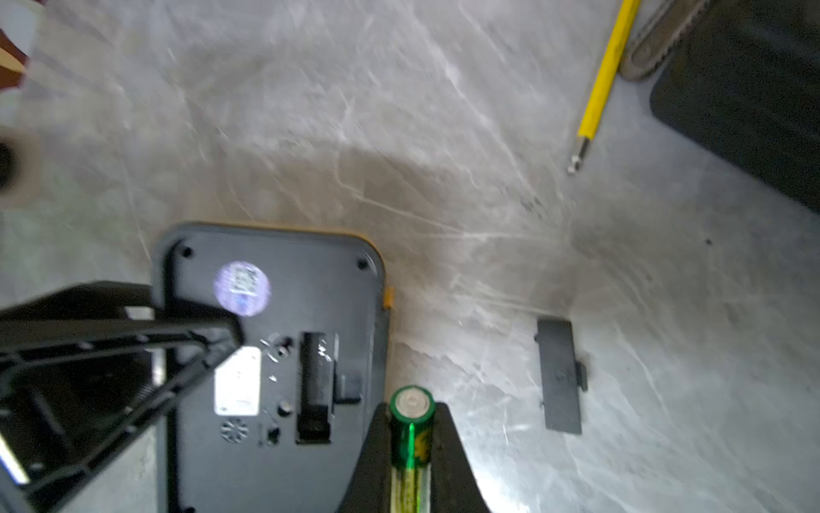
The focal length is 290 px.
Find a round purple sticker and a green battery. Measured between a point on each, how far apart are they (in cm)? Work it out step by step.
Round purple sticker: at (240, 284), depth ≈ 13.1 cm
Green battery: at (411, 403), depth ≈ 8.6 cm
Offset across the image ≈ 8.2 cm
Depth offset = 13.1 - 8.6 = 4.5 cm
Distance = sqrt(offset across the image^2 + depth offset^2) = sqrt(8.2^2 + 4.5^2) = 9.4 cm
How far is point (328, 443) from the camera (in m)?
0.147
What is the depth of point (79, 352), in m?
0.103
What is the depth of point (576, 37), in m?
0.173
